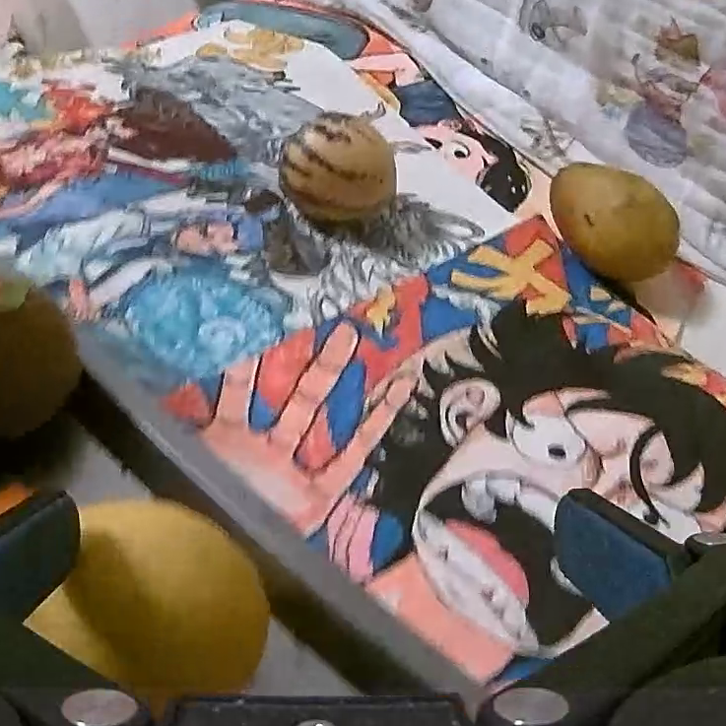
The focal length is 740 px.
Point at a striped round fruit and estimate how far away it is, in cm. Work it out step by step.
Location: (336, 169)
Endpoints: (301, 126), (380, 221)
Size in the image = √((380 − 301)² + (221 − 126)²) = 124 px
True size ≈ 5.8 cm
Depth = focal length × true size ÷ size in the image = 740 × 5.8 ÷ 124 = 34.6 cm
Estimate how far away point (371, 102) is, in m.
0.436
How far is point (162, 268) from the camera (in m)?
0.308
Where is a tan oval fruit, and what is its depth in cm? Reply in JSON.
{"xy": [615, 222], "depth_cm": 33.1}
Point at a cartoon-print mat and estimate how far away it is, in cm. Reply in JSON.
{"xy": [506, 389], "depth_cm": 29.4}
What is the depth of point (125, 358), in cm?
27.3
